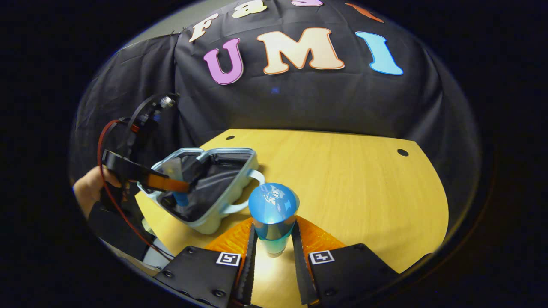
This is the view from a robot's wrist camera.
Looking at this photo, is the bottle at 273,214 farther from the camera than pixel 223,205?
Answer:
nope
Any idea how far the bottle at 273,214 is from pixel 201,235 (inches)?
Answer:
13.3in
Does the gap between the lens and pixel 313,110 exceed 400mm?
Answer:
yep
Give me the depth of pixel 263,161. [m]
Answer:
0.523m
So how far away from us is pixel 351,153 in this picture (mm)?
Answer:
479mm
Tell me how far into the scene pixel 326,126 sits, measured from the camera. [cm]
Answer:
64.3cm
